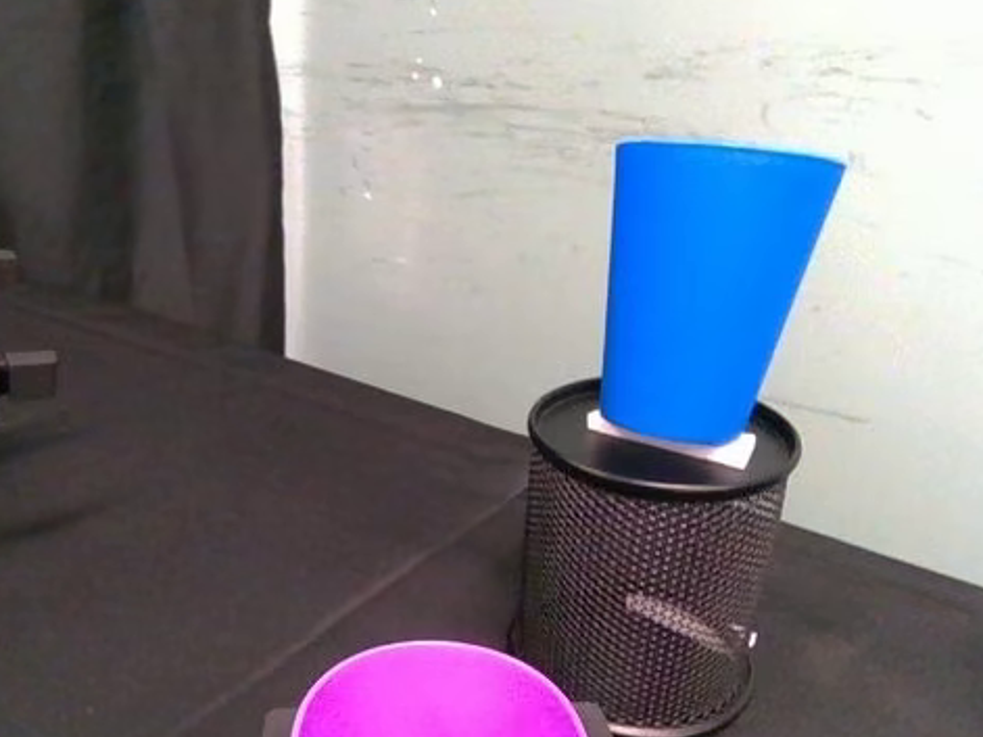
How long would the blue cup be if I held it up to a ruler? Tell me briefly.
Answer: Along its longest axis, the blue cup measures 82 millimetres.
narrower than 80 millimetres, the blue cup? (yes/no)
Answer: Yes.
